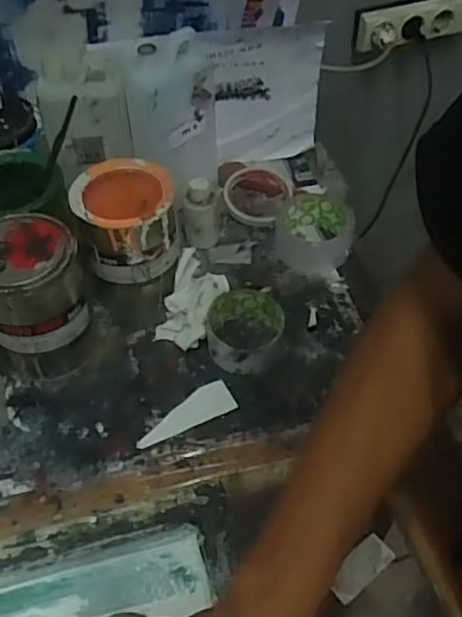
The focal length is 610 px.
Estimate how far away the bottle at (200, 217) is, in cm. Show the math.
Endpoints: (198, 177), (202, 249)
True size ≈ 8.6 cm
Apparent size = √((202 - 198)² + (249 - 177)²) = 72 px
Distance = focal length · true size / apparent size = 610 · 8.6 / 72 = 72.9 cm
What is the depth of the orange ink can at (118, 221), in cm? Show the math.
Endpoints: (124, 158), (124, 285)
True size ≈ 13.9 cm
Apparent size = 285 - 158 = 127 px
Distance = focal length · true size / apparent size = 610 · 13.9 / 127 = 66.8 cm
